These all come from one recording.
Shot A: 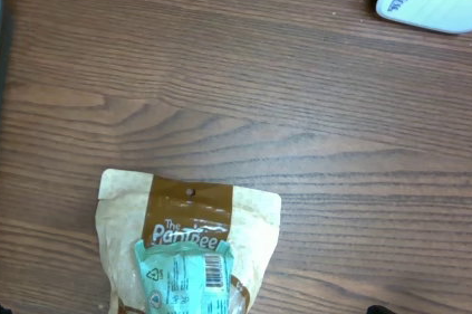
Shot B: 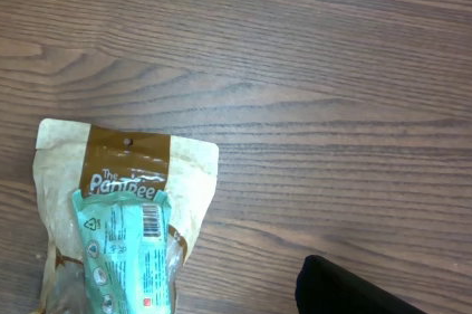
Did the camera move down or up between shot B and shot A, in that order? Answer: Up
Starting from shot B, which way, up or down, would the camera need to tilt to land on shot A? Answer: Up
